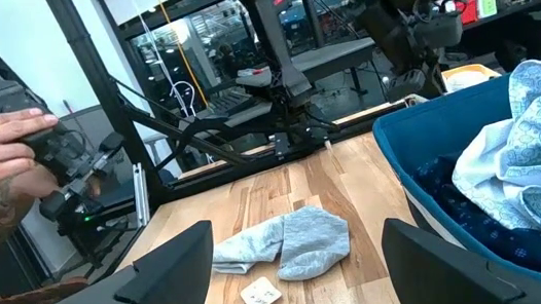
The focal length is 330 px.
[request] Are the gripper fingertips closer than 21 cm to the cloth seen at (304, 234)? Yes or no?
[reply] no
